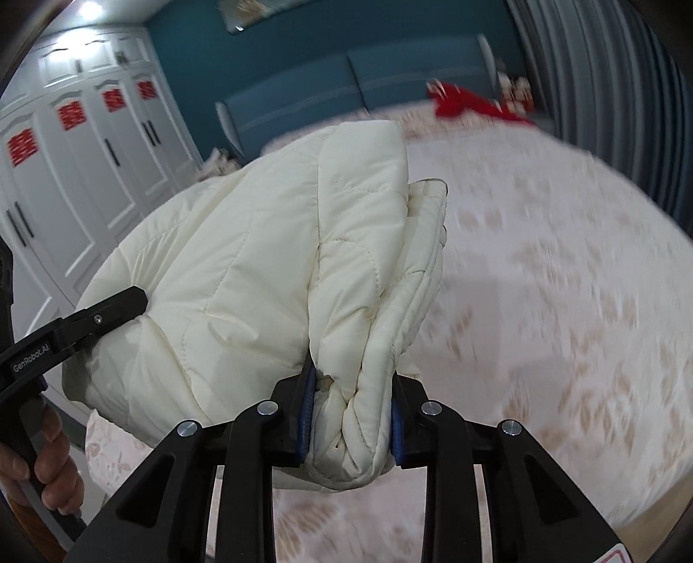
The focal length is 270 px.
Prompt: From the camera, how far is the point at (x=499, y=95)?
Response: 1.264 metres

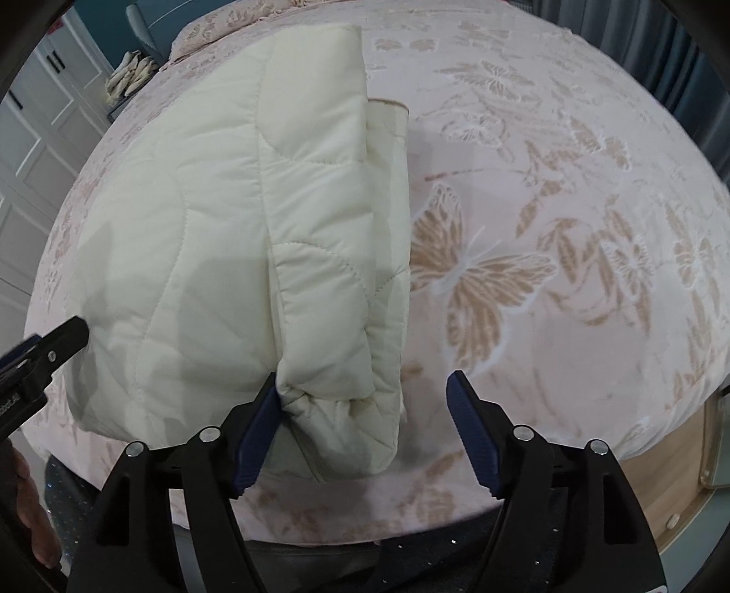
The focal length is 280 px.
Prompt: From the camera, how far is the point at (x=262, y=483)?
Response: 0.154 metres

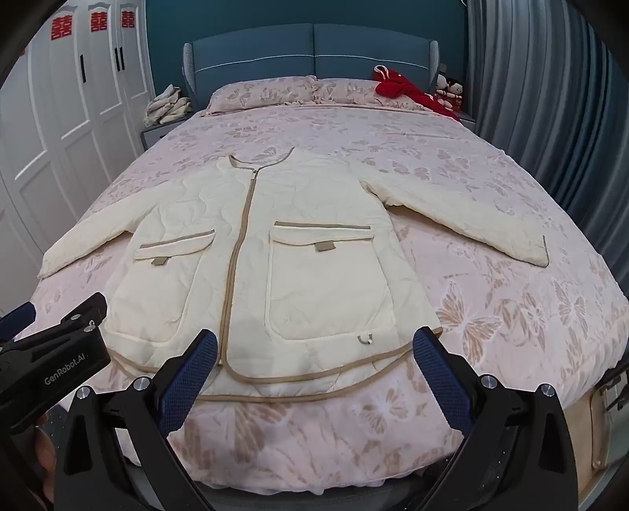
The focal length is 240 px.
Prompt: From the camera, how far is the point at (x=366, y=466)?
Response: 0.182 metres

